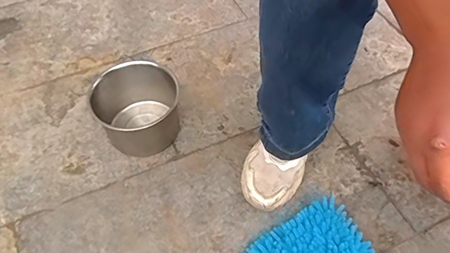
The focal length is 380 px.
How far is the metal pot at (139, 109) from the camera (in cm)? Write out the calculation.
Opposite edges: (133, 60), (133, 156)
Real size ~ 18.0 cm
Size in the image = 156 - 60 = 96 px
Distance = focal length * real size / size in the image = 380 * 18.0 / 96 = 71.2 cm
